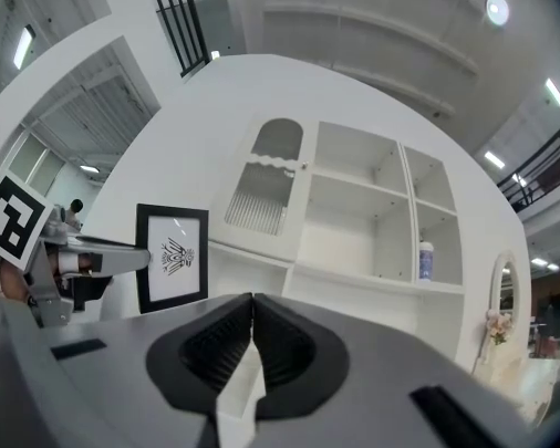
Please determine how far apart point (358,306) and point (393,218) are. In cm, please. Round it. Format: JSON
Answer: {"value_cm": 39}
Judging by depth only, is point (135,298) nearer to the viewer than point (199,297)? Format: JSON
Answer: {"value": false}
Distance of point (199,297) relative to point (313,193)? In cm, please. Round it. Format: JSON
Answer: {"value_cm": 57}
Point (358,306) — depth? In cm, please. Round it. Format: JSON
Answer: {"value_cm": 65}
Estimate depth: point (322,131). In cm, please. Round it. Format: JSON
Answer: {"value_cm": 71}
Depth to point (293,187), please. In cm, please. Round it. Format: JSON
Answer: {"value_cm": 53}
